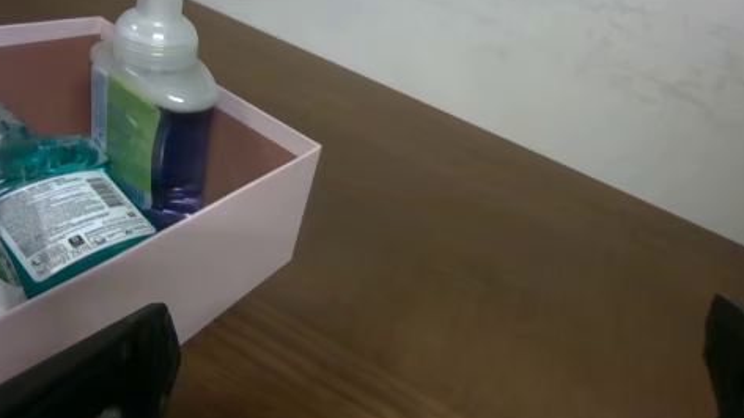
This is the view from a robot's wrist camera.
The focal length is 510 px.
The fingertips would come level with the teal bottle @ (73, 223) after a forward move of 143 millimeters.
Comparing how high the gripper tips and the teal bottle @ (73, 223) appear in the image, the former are lower.
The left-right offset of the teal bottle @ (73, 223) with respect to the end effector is 178 millimeters to the left.
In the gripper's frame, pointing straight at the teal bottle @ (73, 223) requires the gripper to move down.
